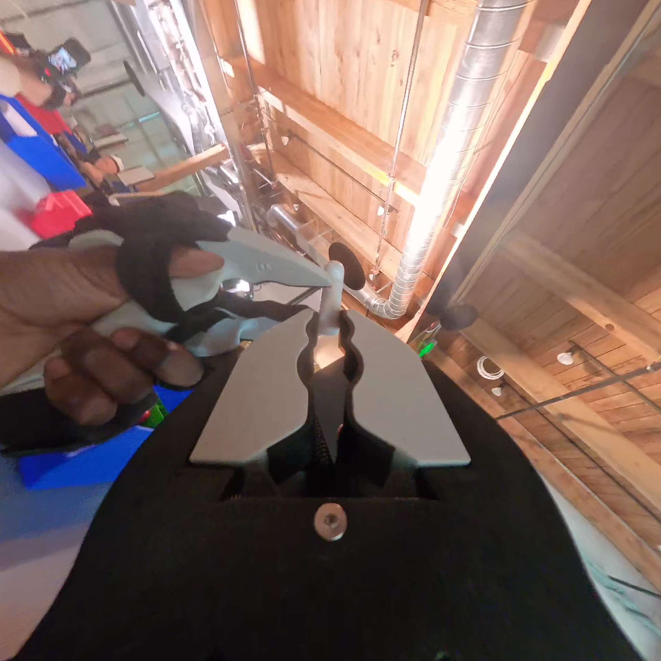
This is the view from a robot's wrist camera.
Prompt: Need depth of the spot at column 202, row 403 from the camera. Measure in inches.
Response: It's roughly 3.1 inches from the lens.

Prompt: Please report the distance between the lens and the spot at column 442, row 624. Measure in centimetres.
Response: 3.9 centimetres, roughly.

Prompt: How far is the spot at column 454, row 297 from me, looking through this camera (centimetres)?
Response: About 307.8 centimetres.

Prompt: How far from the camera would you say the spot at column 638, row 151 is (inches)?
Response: Roughly 65.7 inches.

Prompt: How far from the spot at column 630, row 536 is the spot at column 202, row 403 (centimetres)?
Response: About 570.6 centimetres, straight-line.

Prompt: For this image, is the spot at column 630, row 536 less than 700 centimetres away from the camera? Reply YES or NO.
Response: YES

